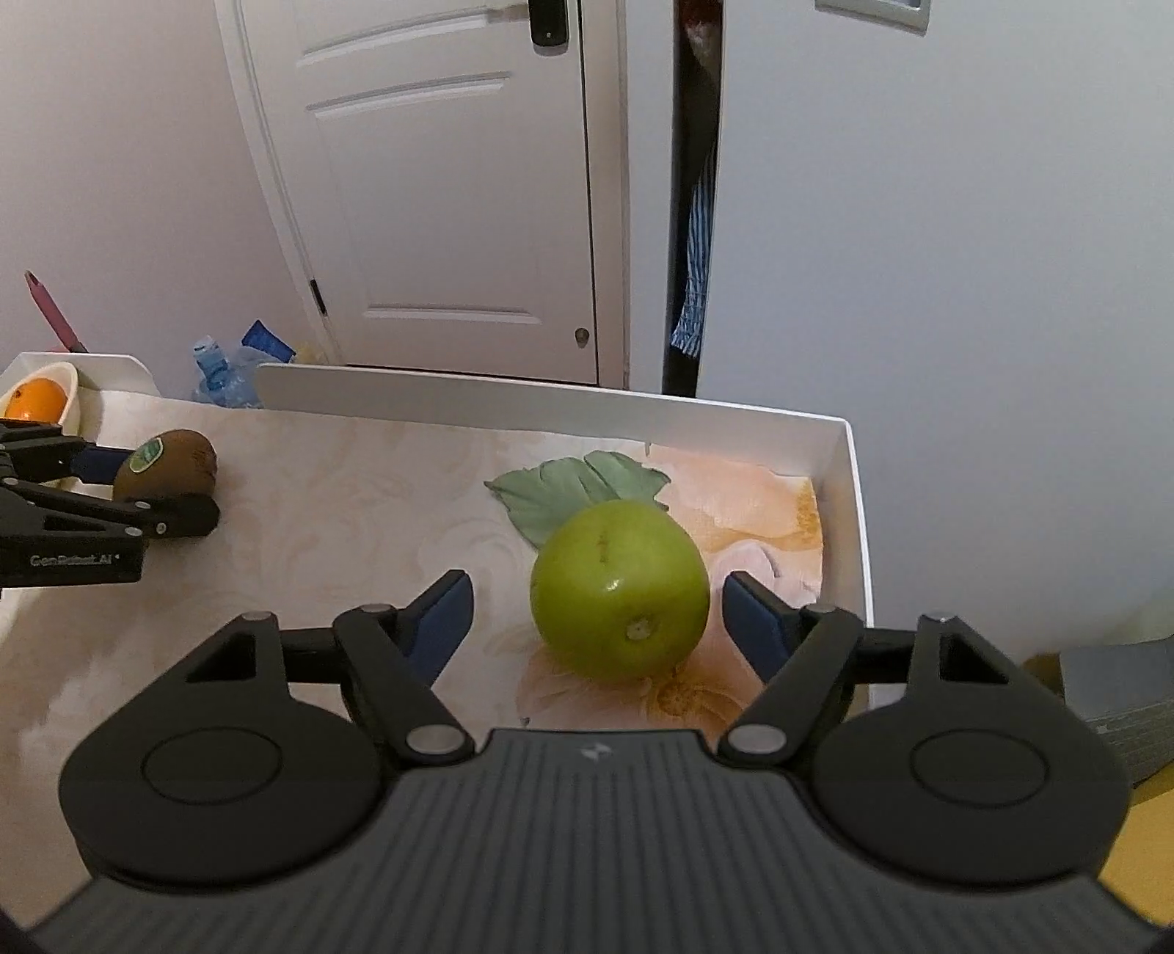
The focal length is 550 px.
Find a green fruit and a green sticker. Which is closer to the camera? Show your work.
Green fruit: pixel (617, 581), depth: about 13.7 cm
Green sticker: pixel (152, 448), depth: about 19.0 cm
Compare the depths: 13.7 < 19.0
Closer: green fruit
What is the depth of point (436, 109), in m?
0.88
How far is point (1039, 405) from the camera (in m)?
0.24
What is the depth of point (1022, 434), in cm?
25.4
